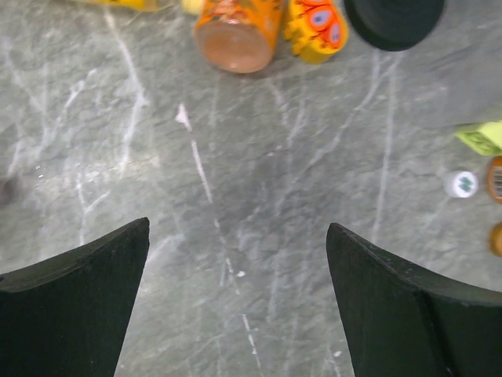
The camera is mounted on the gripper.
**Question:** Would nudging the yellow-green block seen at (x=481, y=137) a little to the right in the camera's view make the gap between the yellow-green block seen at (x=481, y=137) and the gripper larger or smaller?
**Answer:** Larger

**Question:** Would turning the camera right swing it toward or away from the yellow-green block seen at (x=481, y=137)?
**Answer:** Toward

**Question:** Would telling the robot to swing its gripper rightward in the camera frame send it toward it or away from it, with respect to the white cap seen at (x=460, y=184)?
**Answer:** Toward it

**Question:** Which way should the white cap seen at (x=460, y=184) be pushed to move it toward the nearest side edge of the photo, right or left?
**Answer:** Right

